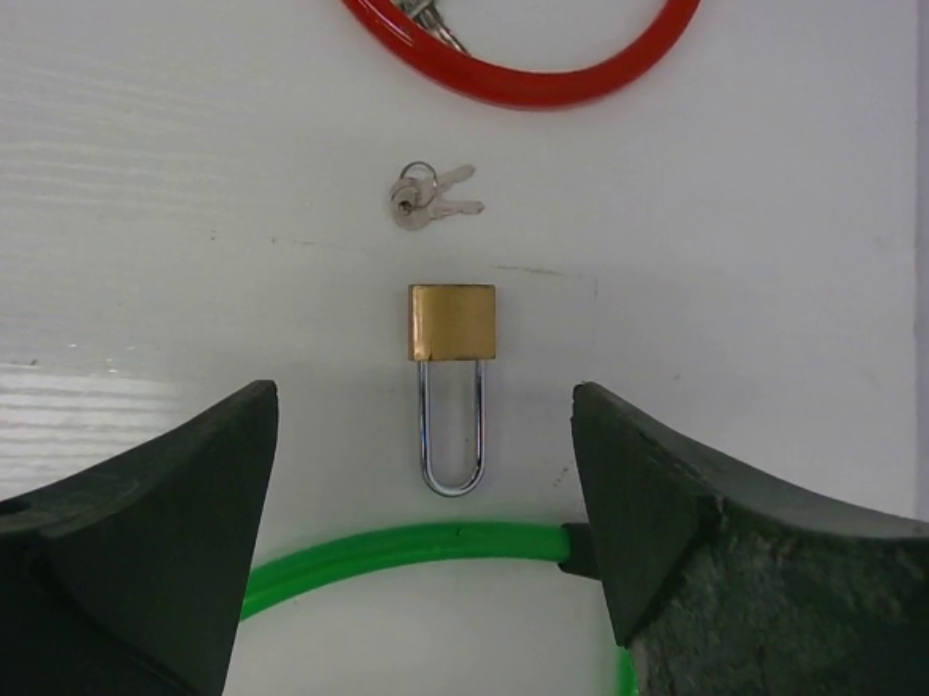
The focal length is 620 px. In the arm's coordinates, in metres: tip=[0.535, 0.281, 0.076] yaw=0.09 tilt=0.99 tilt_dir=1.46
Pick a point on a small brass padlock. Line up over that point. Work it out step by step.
Small brass padlock: pixel (450, 315)
Spot straight below the gripper: (370, 392)
Gap right in the picture ≈ 0.026 m
Gap up in the picture ≈ 0.027 m
Picture right, in the arm's axes = (cos(yaw), sin(yaw)) = (cos(0.09), sin(0.09)) = (0.996, 0.090)
Picture up, in the arm's axes = (-sin(yaw), cos(yaw)) = (-0.090, 0.996)
Move = gap right * picture right + gap up * picture up = 0.026 * (0.996, 0.090) + 0.027 * (-0.090, 0.996) = (0.023, 0.029) m
Goal = tip + move = (0.535, 0.281) + (0.023, 0.029) = (0.558, 0.310) m
Distance to move = sqrt(0.023^2 + 0.029^2) = 0.037 m
Lined up to begin with (within 0.02 m)? 0.037 >= 0.02, so no
